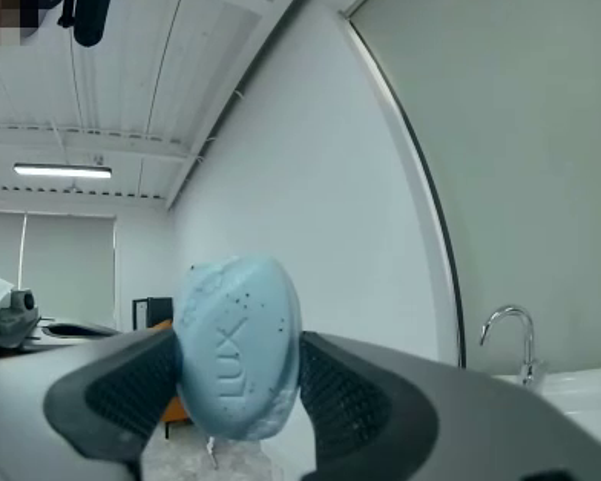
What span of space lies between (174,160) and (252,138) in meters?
1.346

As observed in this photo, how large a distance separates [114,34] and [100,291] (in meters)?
3.699

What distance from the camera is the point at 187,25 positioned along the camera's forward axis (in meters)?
1.048

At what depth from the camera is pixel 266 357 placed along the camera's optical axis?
3.54 inches

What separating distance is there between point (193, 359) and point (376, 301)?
862 mm

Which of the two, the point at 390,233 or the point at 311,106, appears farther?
the point at 311,106

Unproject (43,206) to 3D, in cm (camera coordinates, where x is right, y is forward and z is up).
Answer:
(-418.5, 231.3, 49.8)

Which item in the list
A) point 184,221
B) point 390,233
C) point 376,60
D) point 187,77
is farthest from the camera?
point 184,221

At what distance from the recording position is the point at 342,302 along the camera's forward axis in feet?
3.209

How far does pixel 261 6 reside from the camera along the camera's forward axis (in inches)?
37.84

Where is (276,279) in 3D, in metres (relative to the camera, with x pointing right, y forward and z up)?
(-0.009, 0.094, -0.016)

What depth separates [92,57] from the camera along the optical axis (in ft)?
3.100

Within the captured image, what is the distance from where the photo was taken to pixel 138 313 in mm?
2539

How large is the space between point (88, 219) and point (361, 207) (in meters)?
4.316

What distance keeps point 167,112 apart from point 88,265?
2.990 metres

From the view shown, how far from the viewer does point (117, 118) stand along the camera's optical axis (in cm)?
162.2

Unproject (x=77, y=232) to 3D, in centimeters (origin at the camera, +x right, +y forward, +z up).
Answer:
(-369.7, 273.8, 7.0)

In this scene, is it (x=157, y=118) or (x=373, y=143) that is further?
(x=157, y=118)

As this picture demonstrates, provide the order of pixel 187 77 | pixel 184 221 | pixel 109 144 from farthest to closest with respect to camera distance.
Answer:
1. pixel 184 221
2. pixel 109 144
3. pixel 187 77

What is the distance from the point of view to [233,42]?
129.5cm

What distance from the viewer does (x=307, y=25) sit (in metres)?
1.055

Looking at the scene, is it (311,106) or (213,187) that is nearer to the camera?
(311,106)

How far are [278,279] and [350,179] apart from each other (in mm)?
914
